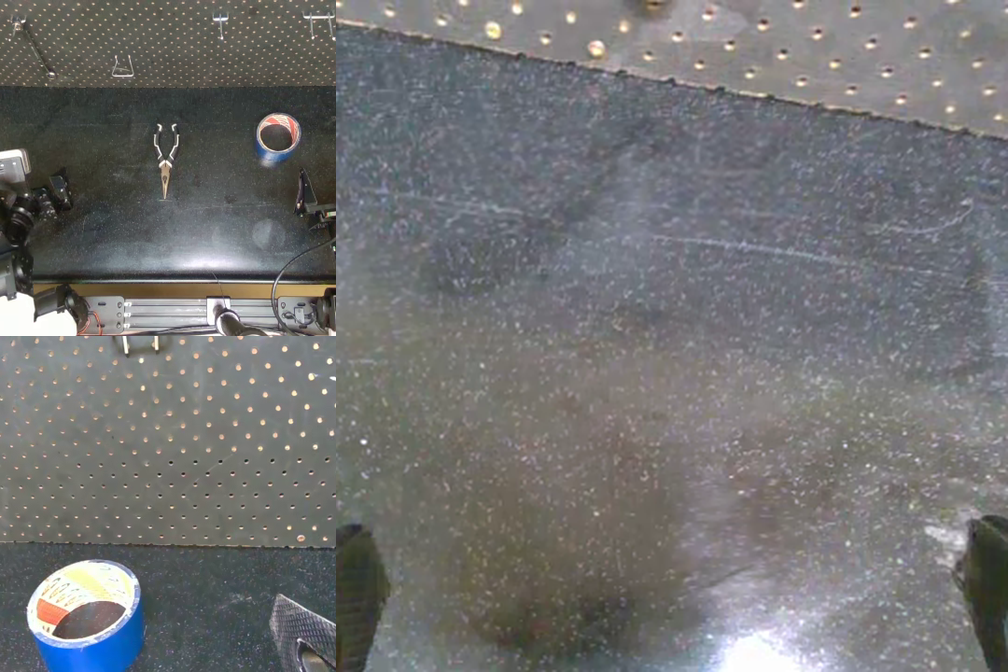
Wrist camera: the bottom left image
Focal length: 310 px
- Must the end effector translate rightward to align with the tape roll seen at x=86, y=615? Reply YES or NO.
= NO
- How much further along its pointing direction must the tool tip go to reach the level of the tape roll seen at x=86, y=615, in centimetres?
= 13.0
